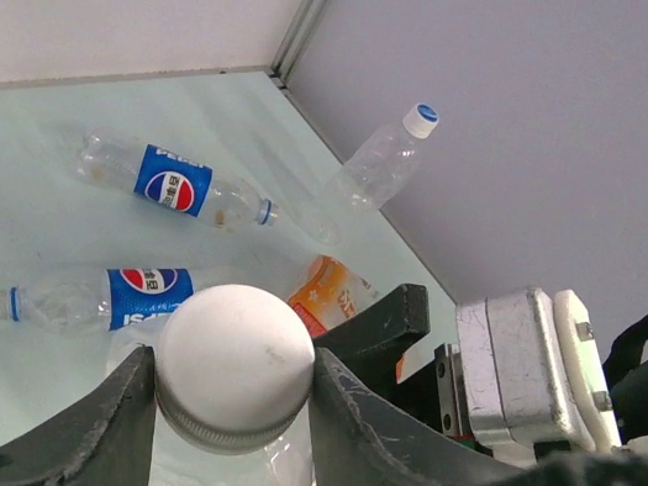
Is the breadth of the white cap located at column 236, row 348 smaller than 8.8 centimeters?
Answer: Yes
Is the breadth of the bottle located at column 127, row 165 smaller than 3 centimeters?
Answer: No
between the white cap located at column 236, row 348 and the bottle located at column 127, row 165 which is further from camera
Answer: bottle
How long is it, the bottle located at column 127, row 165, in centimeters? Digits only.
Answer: 23.1
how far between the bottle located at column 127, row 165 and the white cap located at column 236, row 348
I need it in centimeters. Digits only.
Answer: 49.1
